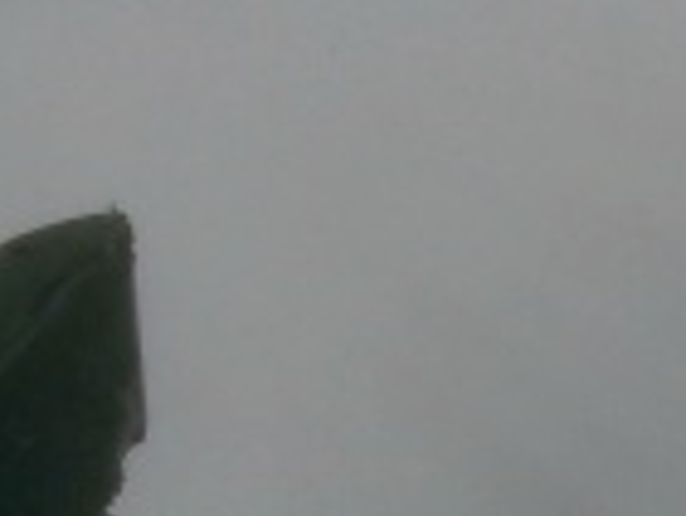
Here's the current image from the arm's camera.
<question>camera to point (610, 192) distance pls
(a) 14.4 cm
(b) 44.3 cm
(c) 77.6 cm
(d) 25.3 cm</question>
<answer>(d)</answer>
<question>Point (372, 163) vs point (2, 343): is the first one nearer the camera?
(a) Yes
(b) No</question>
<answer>(b)</answer>
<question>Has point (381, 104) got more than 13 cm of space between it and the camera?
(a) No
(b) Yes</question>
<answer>(b)</answer>
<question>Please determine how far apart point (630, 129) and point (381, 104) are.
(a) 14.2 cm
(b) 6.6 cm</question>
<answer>(b)</answer>
